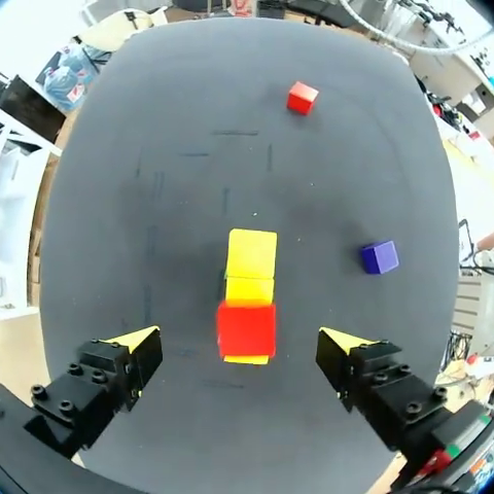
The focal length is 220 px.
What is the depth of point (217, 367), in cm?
22.2
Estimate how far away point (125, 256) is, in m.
0.235
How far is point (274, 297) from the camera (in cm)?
22.5
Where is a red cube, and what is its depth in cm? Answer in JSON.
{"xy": [303, 97], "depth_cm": 20.9}
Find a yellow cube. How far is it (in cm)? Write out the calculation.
Location: (252, 247)
Opposite edges: (249, 277), (253, 230)
Size in pixels = sqrt((253 - 249)^2 + (277 - 230)^2) = 47 px
Actual size: about 3.1 cm
Distance = focal length * actual size / size in pixels = 220 * 3.1 / 47 = 14.5 cm
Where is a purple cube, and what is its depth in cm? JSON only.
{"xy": [380, 256], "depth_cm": 19.2}
